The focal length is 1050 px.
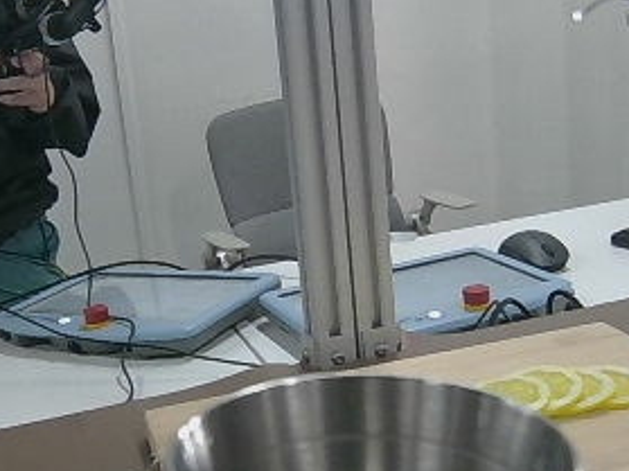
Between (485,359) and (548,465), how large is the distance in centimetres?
47.2

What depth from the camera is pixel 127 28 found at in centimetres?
254.6

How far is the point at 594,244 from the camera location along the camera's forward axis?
4.450 feet

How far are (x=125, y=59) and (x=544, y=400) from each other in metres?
2.116

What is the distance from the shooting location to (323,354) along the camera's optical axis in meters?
0.740

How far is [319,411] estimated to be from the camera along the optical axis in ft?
0.786

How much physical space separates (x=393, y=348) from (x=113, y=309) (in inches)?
20.29

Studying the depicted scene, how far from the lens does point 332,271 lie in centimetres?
73.3

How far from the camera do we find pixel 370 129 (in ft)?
2.319

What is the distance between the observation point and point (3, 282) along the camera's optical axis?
4.953ft

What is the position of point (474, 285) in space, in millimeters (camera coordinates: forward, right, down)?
(1106, 168, 52)

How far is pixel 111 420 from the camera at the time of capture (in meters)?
0.684

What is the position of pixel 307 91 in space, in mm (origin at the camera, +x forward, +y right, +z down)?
(704, -5, -96)

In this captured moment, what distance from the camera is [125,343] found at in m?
1.094

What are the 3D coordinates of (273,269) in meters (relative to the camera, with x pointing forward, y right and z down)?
(1.319, -0.051, 0.043)
